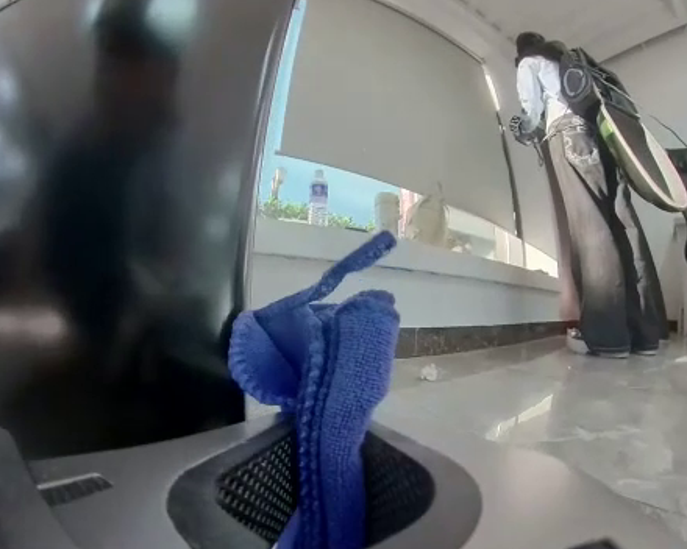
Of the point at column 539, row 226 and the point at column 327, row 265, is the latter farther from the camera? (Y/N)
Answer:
N
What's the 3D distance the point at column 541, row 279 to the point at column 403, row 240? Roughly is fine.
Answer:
Best guess: 103 cm.
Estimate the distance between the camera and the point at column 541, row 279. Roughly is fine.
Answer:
Its depth is about 116 cm.
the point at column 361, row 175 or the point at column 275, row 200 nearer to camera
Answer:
The point at column 275, row 200, by the look of it.
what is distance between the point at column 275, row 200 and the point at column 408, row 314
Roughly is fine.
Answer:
The distance is about 68 cm.
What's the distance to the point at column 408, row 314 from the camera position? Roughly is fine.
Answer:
That's 77 cm.
